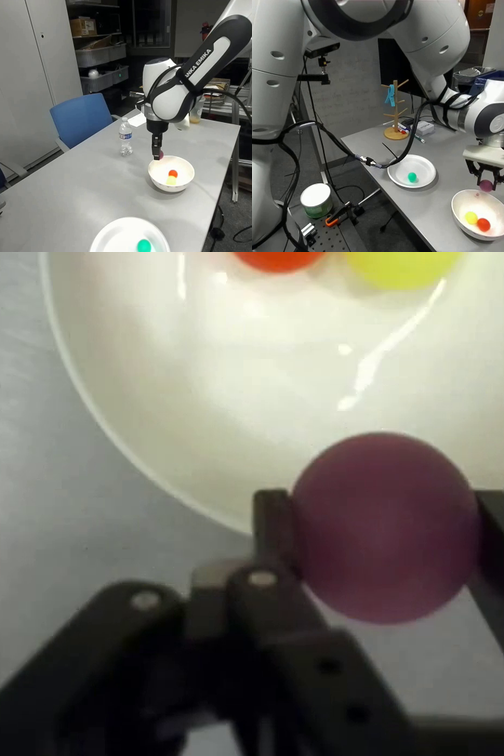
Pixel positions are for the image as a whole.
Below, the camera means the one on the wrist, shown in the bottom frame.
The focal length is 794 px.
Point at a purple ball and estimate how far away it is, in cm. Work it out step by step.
Pixel: (384, 530)
Endpoints: (379, 432), (397, 624)
Apparent size = √((397 - 379)² + (624 - 432)²) = 193 px
True size ≈ 3.7 cm
Depth = focal length · true size / apparent size = 794 · 3.7 / 193 = 15.2 cm
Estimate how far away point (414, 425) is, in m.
0.279
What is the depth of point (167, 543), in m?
0.330
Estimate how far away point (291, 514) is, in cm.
15.4
